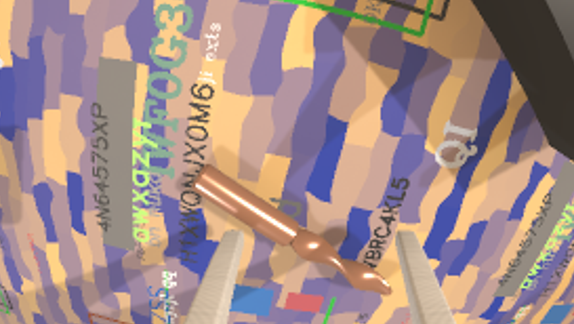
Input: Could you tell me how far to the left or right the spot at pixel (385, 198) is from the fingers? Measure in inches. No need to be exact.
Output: Roughly 1 in right.
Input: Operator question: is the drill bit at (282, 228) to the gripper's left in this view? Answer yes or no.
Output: yes
